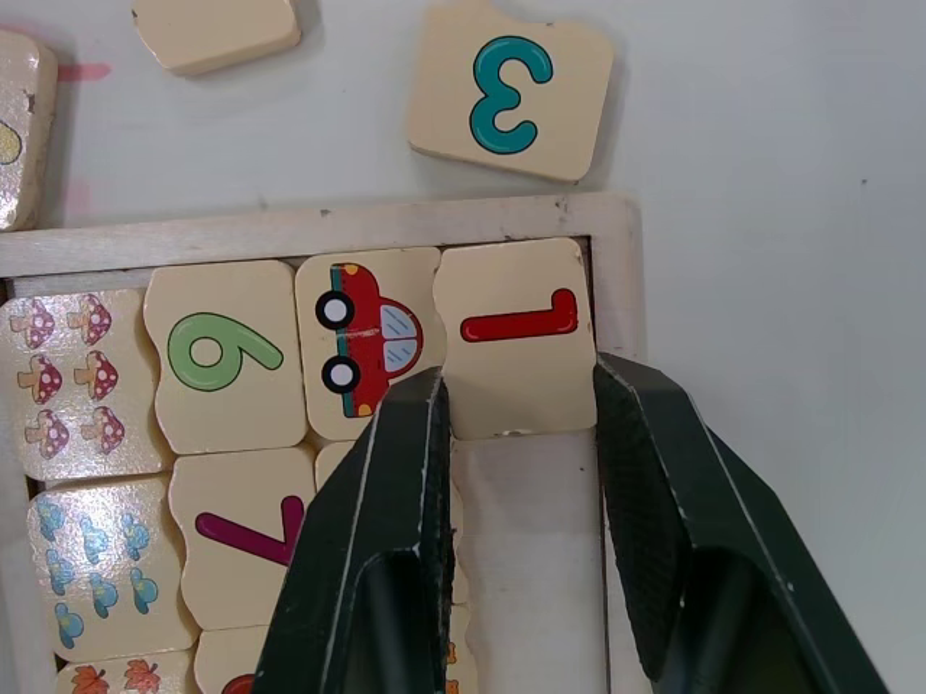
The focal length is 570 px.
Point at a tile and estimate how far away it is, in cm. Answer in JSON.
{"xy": [220, 321], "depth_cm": 10.4}
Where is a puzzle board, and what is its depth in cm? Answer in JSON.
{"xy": [494, 476], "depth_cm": 10.9}
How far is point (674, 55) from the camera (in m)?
0.10
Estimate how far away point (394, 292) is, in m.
0.10
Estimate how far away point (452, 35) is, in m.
0.10
